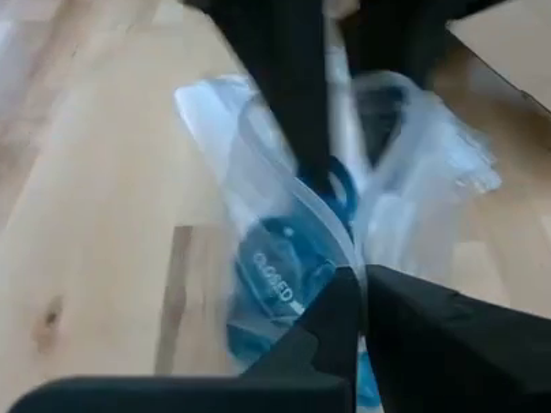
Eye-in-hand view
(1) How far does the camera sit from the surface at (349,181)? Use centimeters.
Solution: about 14.3 cm
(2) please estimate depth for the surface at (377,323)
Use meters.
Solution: about 0.086 m
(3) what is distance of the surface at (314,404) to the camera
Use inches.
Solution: about 1.4 in
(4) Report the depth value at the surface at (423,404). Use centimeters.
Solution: about 6.2 cm
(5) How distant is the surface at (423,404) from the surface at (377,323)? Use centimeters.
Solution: about 2.5 cm
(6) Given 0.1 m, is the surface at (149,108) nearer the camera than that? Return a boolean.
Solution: false
